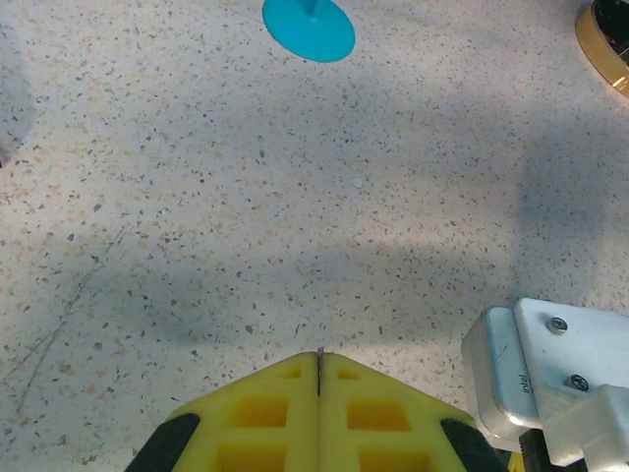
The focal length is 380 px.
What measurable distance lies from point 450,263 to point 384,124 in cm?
11.0

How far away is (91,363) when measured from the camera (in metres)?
0.163

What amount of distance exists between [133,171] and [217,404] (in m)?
0.169

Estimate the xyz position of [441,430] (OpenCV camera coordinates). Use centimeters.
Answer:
(2.0, 3.1, 6.0)

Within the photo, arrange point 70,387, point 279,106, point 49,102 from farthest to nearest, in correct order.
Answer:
point 279,106 → point 49,102 → point 70,387

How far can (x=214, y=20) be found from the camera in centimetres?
26.5

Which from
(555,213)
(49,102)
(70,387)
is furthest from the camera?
(555,213)

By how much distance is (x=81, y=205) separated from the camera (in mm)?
188

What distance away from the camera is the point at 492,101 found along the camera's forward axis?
333 mm

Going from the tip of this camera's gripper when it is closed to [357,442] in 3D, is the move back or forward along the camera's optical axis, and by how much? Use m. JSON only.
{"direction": "back", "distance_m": 0.035}

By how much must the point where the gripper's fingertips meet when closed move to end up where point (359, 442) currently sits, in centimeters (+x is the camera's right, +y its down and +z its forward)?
(0.6, -0.2, -3.5)

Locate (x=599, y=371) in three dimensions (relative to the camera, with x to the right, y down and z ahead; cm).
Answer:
(8.4, 4.0, 11.2)

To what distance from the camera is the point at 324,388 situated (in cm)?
7.3

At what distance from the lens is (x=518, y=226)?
28.1cm

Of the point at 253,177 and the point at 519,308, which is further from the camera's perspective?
the point at 253,177

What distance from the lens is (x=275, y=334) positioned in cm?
19.4

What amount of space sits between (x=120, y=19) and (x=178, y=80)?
56 mm

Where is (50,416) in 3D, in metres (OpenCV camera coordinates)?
(-0.106, 0.073, 0.152)

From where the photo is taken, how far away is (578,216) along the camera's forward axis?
309 mm

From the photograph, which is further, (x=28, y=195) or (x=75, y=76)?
(x=75, y=76)

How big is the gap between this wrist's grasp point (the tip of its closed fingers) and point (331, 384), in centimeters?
1.9

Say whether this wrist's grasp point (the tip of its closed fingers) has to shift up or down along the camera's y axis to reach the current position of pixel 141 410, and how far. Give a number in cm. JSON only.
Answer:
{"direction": "down", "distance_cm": 4.1}

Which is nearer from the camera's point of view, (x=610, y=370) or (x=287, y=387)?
(x=287, y=387)

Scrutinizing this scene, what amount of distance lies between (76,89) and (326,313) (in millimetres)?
186

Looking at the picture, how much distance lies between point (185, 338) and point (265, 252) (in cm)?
6.0

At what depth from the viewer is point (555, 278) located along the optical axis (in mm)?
273

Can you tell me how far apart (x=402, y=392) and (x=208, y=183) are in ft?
0.565
